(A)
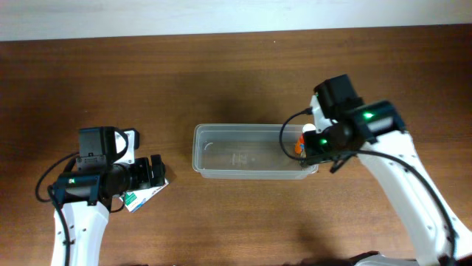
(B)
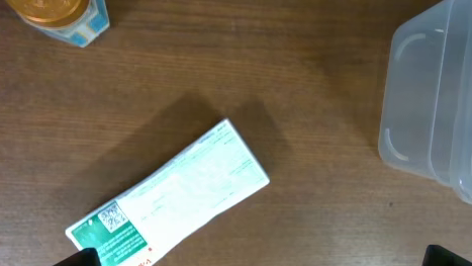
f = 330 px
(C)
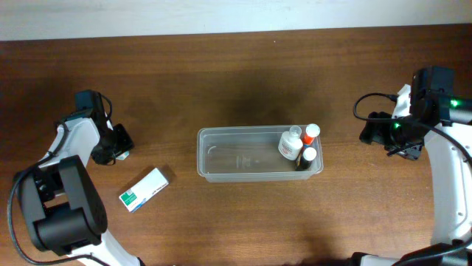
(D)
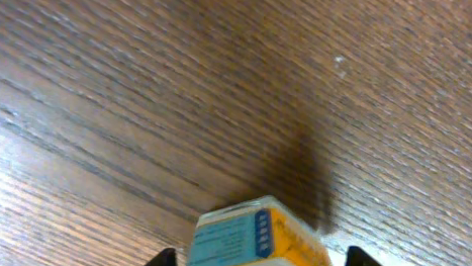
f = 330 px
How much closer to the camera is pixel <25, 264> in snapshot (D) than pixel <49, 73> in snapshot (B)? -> 0.117 meters
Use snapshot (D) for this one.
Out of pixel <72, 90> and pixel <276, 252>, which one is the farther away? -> pixel <72, 90>
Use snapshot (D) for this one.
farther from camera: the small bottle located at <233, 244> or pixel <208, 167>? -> pixel <208, 167>
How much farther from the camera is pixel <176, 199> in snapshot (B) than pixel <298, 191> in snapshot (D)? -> 0.105 meters
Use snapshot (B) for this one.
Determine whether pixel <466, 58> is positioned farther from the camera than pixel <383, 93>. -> no
